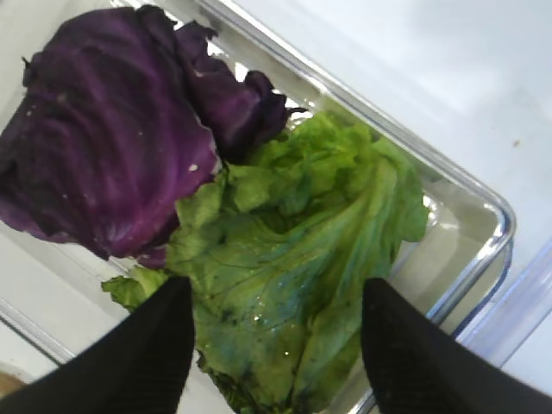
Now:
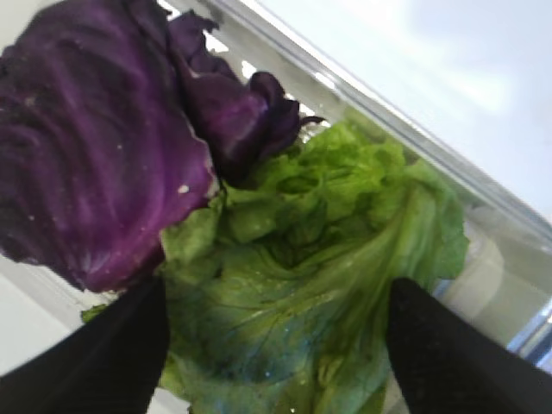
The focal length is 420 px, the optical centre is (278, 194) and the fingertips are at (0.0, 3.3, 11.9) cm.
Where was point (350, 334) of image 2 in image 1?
[332, 285]
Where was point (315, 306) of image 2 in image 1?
[303, 263]
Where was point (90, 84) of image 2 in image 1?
[113, 83]
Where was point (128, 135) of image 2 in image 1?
[146, 124]
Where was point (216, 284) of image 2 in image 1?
[221, 248]
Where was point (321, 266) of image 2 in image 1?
[307, 230]
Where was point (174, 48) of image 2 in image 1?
[181, 53]
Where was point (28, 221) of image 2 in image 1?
[62, 199]
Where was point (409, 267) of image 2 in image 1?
[377, 227]
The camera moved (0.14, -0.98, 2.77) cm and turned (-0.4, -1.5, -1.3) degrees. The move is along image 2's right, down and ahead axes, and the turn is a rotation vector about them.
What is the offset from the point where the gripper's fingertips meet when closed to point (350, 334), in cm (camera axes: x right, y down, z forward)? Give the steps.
Match in image 1: (332, 285)
Lens distortion: small
Corrected for the turn = (332, 285) rotated by (0.4, 1.5, 1.3) degrees = (341, 284)
Disparity in y = 284 − 334 = -50 px
Pixels from centre = 284 − 194 = 90 px
Depth = (focal length × move down − pixels from centre × move ahead) / disparity = (420 × (-0.98) − 90 × 2.77) / (-50) = (-411.6 − 249.3) / (-50) = -660.9 / (-50) = 13.2 cm
Right of the camera = (x − centre x) × depth / focal length = (350 − 278) × 13.2 / 420 = 2.3 cm
Down from the camera = (y − centre y) × depth / focal length = (334 − 194) × 13.2 / 420 = 4.4 cm
From the fingertips = (right, down, depth) − fingertips = (2.3, 4.4, 13.2) − (0.0, 3.3, 11.9) = (2.3, 1.1, 1.3) cm
Would the fingertips close on that exact spot? maybe
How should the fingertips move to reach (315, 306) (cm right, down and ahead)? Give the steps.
Match in image 1: (303, 263)
Lens distortion: small
Corrected for the turn = (303, 263) rotated by (0.4, 1.5, 1.3) degrees = (312, 261)
Disparity in y = 261 − 306 = -45 px
Pixels from centre = 261 − 194 = 67 px
Depth = (focal length × move down − pixels from centre × move ahead) / disparity = (420 × (-0.98) − 67 × 2.77) / (-45) = (-411.6 − 185.59) / (-45) = -597.19 / (-45) = 13.3 cm
Right of the camera = (x − centre x) × depth / focal length = (315 − 278) × 13.3 / 420 = 1.2 cm
Down from the camera = (y − centre y) × depth / focal length = (306 − 194) × 13.3 / 420 = 3.5 cm
From the fingertips = (right, down, depth) − fingertips = (1.2, 3.5, 13.3) − (0.0, 3.3, 11.9) = (1.2, 0.2, 1.4) cm
Would the fingertips close on that exact spot? maybe
